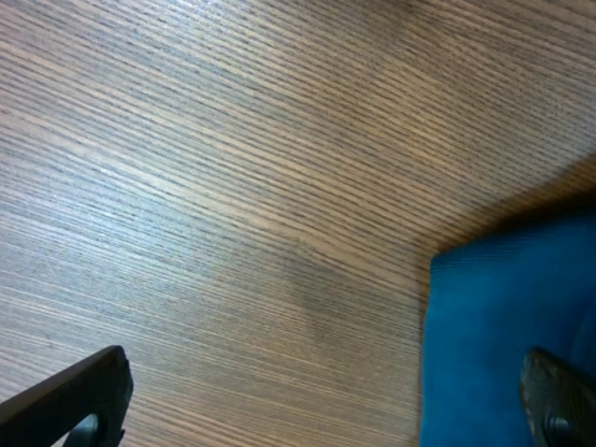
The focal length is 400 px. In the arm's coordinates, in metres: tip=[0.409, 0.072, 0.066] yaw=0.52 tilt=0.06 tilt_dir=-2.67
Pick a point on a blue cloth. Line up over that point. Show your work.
Blue cloth: at (594, 286)
Where the gripper would land: (338, 224)
Offset right in the picture ≈ 0.105 m
Offset up in the picture ≈ -0.021 m
Picture right, in the arm's axes = (cos(yaw), sin(yaw)) = (cos(0.52), sin(0.52)) = (0.868, 0.497)
Picture up, in the arm's axes = (-sin(yaw), cos(yaw)) = (-0.497, 0.868)
Move = offset right · picture right + offset up · picture up = 0.105 · (0.868, 0.497) + (-0.021) · (-0.497, 0.868) = (0.102, 0.034) m
New position = tip + move = (0.409, 0.072) + (0.102, 0.034) = (0.511, 0.106) m
Length of the move = √(0.102² + 0.034²) = 0.108 m
Lined up before the move (within 0.02 m)? 0.108 ≥ 0.02, so no
